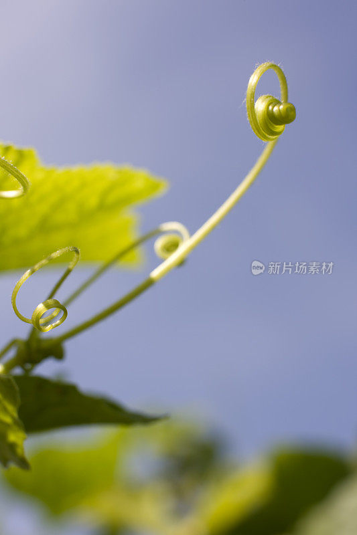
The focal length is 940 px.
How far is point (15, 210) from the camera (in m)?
0.29
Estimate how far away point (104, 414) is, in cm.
27.1
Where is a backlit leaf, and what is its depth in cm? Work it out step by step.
Location: (67, 406)
Endpoints: (21, 398), (155, 420)
Size in the image = √((155 - 21)² + (420 - 398)²) = 136 px
Physical size ≈ 3.9 cm
Distance = focal length × physical size / size in the image = 940 × 3.9 / 136 = 27.0 cm
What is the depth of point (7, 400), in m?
0.24
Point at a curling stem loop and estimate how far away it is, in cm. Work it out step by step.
Location: (264, 132)
Endpoints: (156, 281), (284, 76)
Size in the image = √((284 - 156)² + (281 - 76)²) = 242 px
Physical size ≈ 6.3 cm
Distance = focal length × physical size / size in the image = 940 × 6.3 / 242 = 24.5 cm
